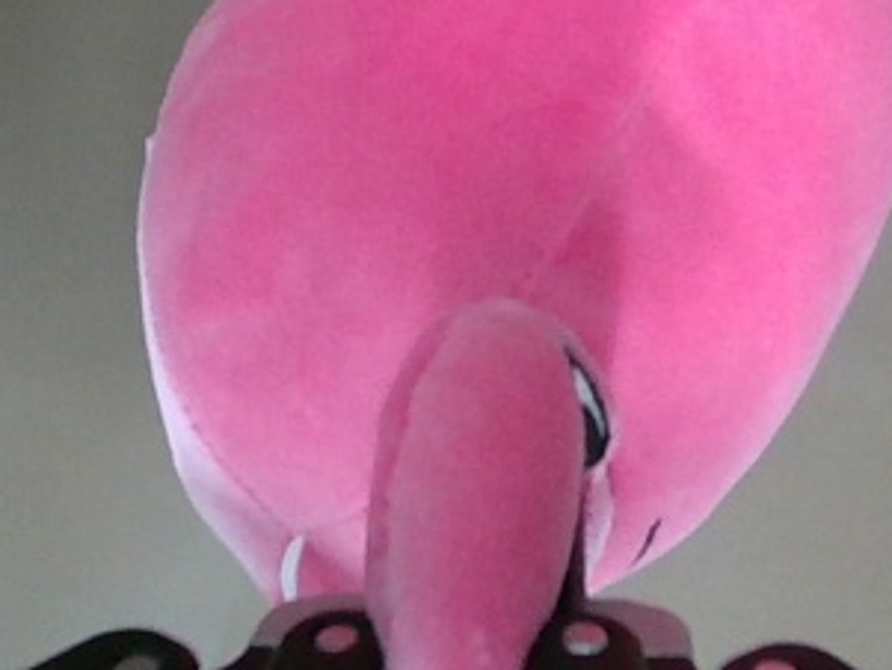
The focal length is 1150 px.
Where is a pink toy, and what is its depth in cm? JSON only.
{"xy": [534, 140], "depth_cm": 18.1}
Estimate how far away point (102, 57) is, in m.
0.61
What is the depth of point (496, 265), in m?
0.17
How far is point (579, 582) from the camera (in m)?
0.13
